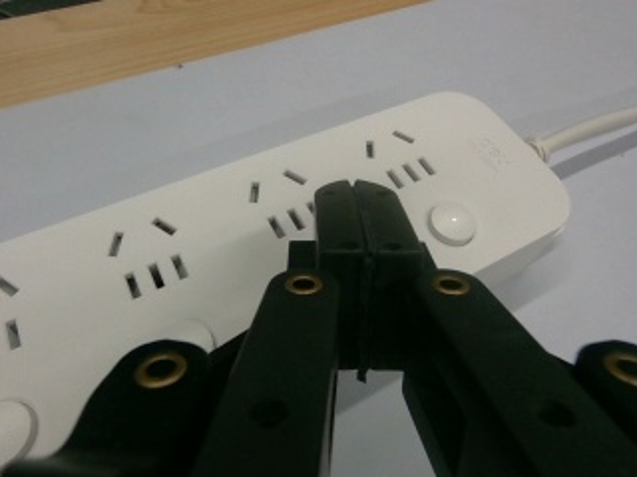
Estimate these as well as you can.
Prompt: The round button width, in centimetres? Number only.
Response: 1.4

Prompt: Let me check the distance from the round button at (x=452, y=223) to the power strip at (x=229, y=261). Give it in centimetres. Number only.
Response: 6.6

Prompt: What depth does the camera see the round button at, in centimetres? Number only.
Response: 13.0

